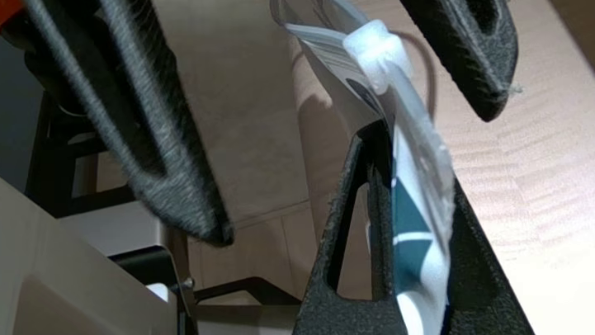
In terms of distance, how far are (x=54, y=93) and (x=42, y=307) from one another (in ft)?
1.018

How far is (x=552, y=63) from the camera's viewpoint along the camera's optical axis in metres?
0.353

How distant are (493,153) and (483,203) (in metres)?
0.037

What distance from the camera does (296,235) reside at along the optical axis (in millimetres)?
1200

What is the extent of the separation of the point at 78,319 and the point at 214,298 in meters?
0.618

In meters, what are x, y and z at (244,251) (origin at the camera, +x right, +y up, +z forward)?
(-0.115, -0.185, 1.211)

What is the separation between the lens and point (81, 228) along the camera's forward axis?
1.651 ft

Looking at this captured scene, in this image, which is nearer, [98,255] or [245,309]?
[98,255]

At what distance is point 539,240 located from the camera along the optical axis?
29.1 cm

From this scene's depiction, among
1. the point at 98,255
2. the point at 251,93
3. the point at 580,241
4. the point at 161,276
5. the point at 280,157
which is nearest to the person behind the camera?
the point at 580,241

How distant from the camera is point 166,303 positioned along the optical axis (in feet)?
1.450

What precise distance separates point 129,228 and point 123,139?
0.424 metres

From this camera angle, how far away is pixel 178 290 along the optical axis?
0.475 metres

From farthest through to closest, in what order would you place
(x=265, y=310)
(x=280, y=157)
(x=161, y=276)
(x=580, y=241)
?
(x=280, y=157), (x=265, y=310), (x=161, y=276), (x=580, y=241)

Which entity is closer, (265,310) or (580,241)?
(580,241)

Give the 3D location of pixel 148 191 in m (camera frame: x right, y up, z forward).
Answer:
(-0.023, -0.003, 0.085)

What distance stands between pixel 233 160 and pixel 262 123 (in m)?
0.128

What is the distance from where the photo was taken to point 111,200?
0.518 m

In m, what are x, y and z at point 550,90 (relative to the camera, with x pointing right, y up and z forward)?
(0.169, 0.052, 0.342)

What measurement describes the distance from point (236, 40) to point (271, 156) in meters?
0.469

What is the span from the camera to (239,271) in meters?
1.179

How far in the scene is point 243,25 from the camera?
165.6cm

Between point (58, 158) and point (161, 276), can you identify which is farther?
point (58, 158)
